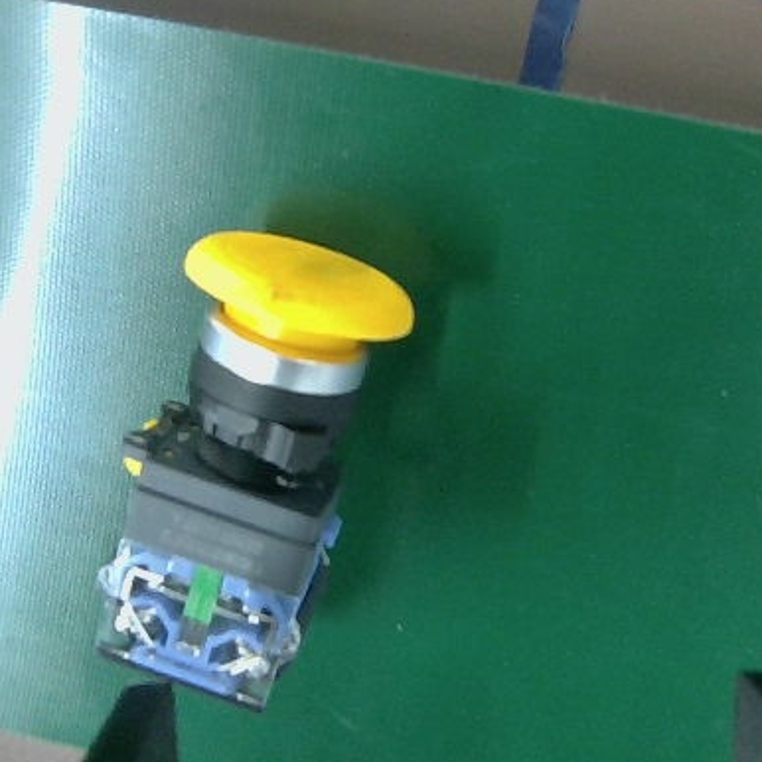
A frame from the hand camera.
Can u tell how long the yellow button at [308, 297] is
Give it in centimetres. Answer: 3.9
